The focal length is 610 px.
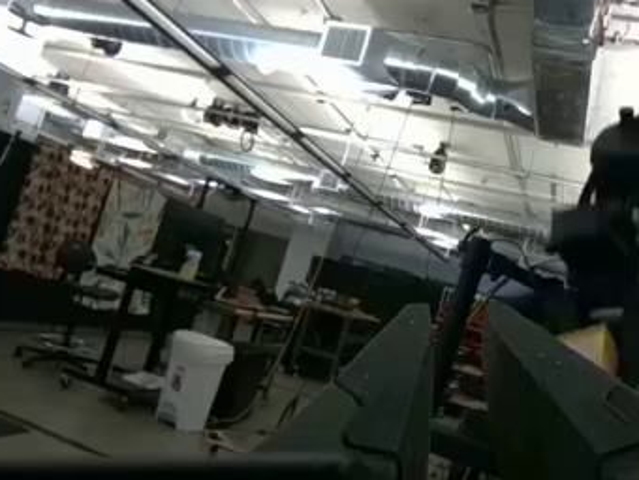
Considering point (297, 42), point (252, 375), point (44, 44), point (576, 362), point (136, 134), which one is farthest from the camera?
point (136, 134)

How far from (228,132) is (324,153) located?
0.934 metres

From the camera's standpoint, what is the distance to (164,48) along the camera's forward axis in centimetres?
488.8

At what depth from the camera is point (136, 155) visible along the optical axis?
607.0cm

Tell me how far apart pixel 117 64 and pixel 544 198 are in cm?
406.7

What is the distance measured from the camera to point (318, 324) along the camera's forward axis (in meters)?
5.672

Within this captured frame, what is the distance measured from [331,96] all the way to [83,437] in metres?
3.158

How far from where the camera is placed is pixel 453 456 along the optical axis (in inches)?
46.94

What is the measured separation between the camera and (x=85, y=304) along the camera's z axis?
546.9 cm

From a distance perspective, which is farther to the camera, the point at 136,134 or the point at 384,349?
the point at 136,134

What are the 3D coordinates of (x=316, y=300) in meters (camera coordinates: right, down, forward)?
(-0.006, 0.550, 5.673)

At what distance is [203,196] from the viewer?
5.978 metres

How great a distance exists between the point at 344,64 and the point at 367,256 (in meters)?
2.159

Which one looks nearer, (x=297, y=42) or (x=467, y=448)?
(x=467, y=448)

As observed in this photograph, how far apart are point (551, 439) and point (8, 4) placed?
574.6 cm

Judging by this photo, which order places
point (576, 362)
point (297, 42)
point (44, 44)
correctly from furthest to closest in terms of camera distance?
point (44, 44), point (297, 42), point (576, 362)

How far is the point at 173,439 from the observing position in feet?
13.111

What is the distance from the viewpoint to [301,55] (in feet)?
13.516

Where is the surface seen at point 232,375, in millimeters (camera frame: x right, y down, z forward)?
(-622, 992, 4628)

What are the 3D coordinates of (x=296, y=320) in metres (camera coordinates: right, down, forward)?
(-0.189, 0.718, 5.537)

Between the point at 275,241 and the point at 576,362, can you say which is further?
the point at 275,241

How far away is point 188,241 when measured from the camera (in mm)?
4838

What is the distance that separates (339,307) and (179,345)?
1738 millimetres
